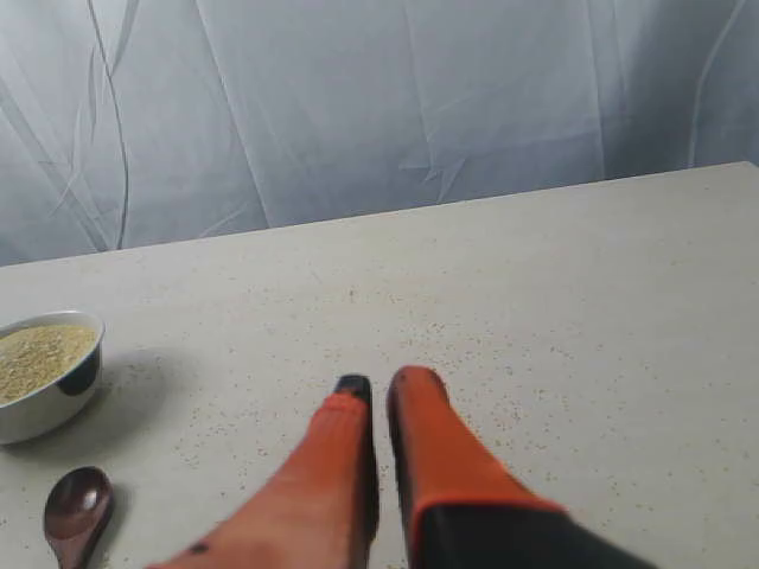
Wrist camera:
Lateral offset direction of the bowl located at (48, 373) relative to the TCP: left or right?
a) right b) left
b
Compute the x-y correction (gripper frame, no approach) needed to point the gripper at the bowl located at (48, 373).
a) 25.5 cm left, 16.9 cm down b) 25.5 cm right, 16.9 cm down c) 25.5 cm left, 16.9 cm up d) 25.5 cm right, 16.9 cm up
a
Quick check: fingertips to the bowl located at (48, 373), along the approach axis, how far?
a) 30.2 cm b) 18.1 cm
a
